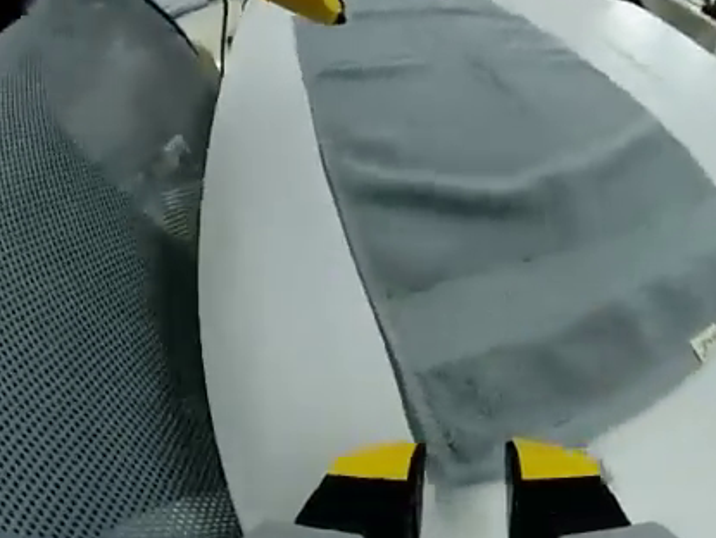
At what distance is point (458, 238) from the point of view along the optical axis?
19.5 cm

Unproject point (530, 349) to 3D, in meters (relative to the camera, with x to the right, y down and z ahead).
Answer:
(0.080, 0.039, 0.156)

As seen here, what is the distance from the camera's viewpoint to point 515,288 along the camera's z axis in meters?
0.174

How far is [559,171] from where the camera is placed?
0.221 metres

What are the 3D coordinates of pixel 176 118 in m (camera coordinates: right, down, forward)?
(-0.165, -0.126, 0.269)

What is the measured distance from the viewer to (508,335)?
0.161 metres

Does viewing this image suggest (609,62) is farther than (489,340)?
Yes

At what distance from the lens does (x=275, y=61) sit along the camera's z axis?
1.143 ft

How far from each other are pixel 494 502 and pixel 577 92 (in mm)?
366

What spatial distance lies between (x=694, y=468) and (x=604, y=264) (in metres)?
0.132

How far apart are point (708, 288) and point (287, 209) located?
28.2 centimetres

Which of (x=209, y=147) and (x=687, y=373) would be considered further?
(x=209, y=147)

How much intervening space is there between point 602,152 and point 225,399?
310mm

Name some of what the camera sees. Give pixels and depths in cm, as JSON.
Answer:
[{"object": "grey towel", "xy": [530, 214], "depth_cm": 20.1}, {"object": "white table", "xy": [271, 326], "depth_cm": 17.7}, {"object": "small pale tag", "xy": [709, 344], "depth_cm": 13.7}]

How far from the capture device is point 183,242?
217 mm

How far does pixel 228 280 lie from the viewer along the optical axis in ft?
0.641

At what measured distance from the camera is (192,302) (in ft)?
0.646
